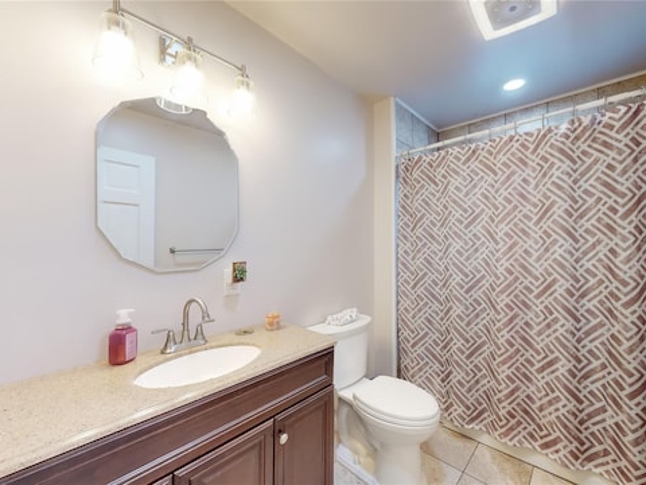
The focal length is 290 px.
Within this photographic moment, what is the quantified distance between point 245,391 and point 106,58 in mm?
1165

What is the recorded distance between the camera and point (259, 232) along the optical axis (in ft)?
4.97

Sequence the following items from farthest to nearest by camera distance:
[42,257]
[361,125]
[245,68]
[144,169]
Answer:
[361,125], [245,68], [144,169], [42,257]

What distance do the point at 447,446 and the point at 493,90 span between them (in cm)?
231

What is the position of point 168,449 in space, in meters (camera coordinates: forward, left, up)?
(0.82, 0.39, -0.53)

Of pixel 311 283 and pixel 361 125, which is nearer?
pixel 311 283

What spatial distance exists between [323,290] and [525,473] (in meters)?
1.46

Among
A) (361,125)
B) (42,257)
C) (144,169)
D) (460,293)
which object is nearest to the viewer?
(42,257)

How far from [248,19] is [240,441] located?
1.79 meters

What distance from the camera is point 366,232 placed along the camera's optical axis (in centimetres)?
212

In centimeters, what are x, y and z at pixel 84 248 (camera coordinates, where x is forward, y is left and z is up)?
(108, 76, -2)

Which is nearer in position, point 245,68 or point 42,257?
point 42,257

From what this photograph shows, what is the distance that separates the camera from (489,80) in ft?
5.76

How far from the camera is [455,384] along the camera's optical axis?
5.70ft

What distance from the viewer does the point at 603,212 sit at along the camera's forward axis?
47.9 inches

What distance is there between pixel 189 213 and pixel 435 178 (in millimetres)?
1448

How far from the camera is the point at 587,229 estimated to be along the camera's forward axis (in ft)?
4.15

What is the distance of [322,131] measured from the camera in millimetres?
1819

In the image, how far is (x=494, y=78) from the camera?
173 centimetres

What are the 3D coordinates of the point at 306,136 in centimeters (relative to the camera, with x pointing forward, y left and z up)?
(172, 8, 61)

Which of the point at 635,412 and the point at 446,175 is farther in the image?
the point at 446,175

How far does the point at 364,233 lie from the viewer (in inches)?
82.7

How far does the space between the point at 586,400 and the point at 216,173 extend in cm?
206
